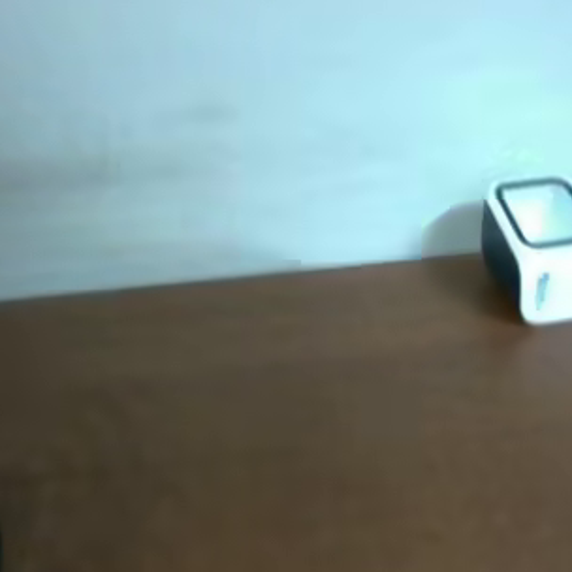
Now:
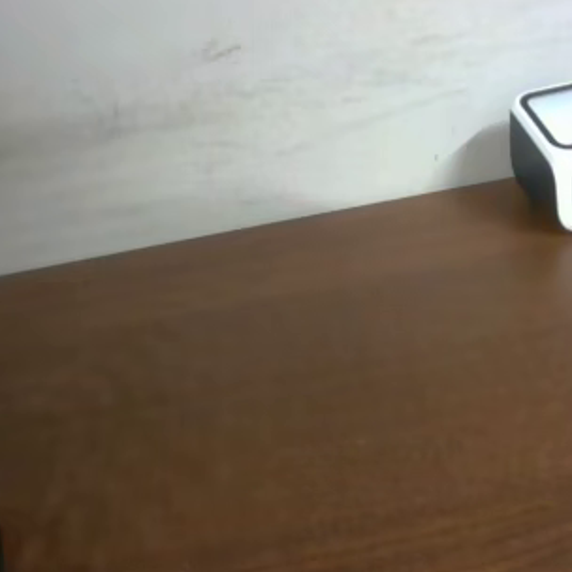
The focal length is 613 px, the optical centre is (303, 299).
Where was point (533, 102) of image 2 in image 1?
[506, 193]
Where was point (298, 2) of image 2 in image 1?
[293, 75]
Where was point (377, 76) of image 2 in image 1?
[362, 149]
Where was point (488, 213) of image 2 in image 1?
[455, 291]
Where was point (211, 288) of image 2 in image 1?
[186, 346]
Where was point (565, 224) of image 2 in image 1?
[526, 318]
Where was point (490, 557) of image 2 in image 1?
out of view
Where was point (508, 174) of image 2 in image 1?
[477, 250]
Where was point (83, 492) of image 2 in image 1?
[55, 567]
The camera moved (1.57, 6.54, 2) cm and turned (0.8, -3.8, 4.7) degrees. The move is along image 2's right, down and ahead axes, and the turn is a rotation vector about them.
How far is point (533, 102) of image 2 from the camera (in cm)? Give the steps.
Same point in image 1: (506, 193)
Lens distortion: small
Without the rotation = (506, 193) rotated by (-0.8, 3.8, -4.7) degrees = (542, 181)
Parallax in y = 181 - 102 = 79 px
Pixels from centre = 181 - 299 = -118 px
Depth = (focal length * move down - pixels from centre * move ahead) / parallax = (613 * 6.54 - (-118) * 2) / 79 = (4009.02 - (-236)) / 79 = 4245.02 / 79 = 53.7 cm
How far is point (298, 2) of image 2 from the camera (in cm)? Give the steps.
Same point in image 1: (293, 75)
Lens distortion: small
Without the rotation = (293, 75) rotated by (-0.8, 3.8, -4.7) degrees = (316, 85)
Parallax in y = 85 - 2 = 83 px
Pixels from centre = 85 - 299 = -214 px
Depth = (focal length * move down - pixels from centre * move ahead) / parallax = (613 * 6.54 - (-214) * 2) / 83 = (4009.02 - (-428)) / 83 = 4437.02 / 83 = 53.5 cm
